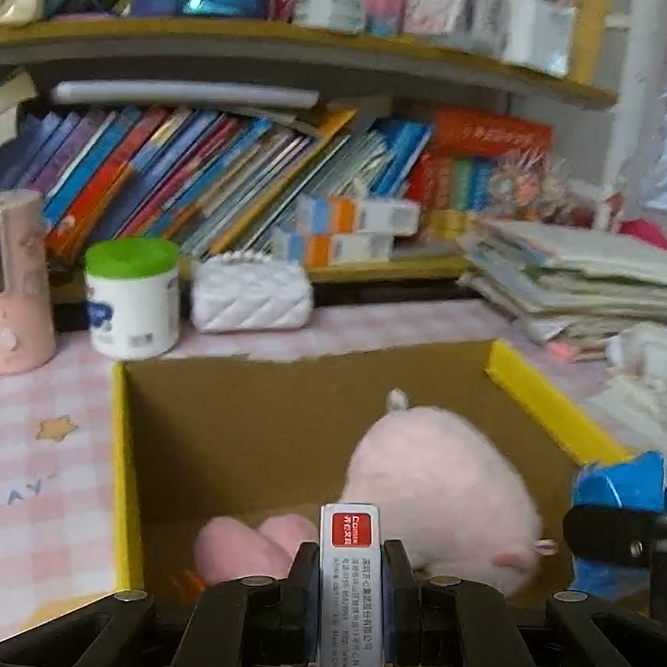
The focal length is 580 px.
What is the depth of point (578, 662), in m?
0.075
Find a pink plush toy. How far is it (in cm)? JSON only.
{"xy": [433, 493], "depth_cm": 27.6}
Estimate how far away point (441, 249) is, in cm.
81.6
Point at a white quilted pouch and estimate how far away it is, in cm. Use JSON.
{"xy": [251, 292], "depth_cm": 58.5}
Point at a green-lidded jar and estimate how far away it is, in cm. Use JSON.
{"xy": [133, 299], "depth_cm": 50.3}
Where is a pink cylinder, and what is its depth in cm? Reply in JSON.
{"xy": [7, 284], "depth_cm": 44.5}
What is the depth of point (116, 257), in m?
0.499
